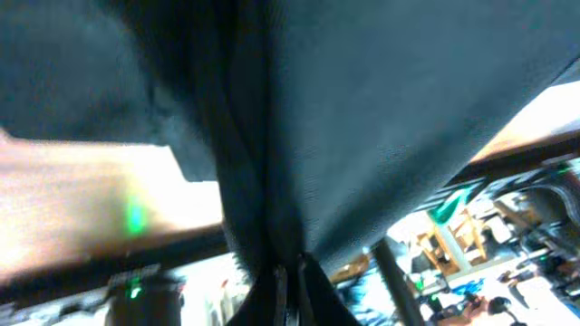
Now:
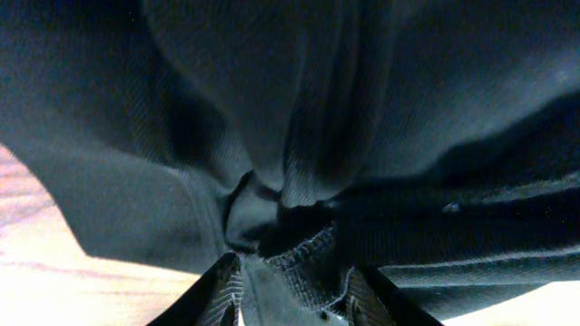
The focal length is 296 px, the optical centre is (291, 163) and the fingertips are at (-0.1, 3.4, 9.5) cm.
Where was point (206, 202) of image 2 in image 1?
[131, 74]
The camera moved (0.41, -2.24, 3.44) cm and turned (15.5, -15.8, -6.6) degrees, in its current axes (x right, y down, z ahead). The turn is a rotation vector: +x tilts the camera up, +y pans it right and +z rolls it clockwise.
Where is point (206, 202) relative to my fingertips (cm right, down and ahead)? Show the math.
Same point in image 1: (131, 74)
Lens distortion: small
Corrected for the turn = (131, 74) rotated by (-15.5, 15.8, 6.6) degrees = (235, 150)
Parallax in y = 150 − 202 = -52 px
Pixels from centre = 150 − 163 = -13 px
Depth = (focal length × move down − pixels from centre × move ahead) / parallax = (296 × (-2.24) − (-13) × 3.44) / (-52) = (-663.04 − (-44.72)) / (-52) = -618.32 / (-52) = 11.9 cm
Right of the camera = (x − centre x) × depth / focal length = (206 − 291) × 11.9 / 296 = -3.4 cm
Down from the camera = (y − centre y) × depth / focal length = (202 − 163) × 11.9 / 296 = 1.6 cm
Offset = (right, down, depth) − fingertips = (-3.4, 1.6, 11.9) − (-0.1, 3.4, 9.5) = (-3.3, -1.8, 2.4) cm
Is that point where the fingertips would close? no
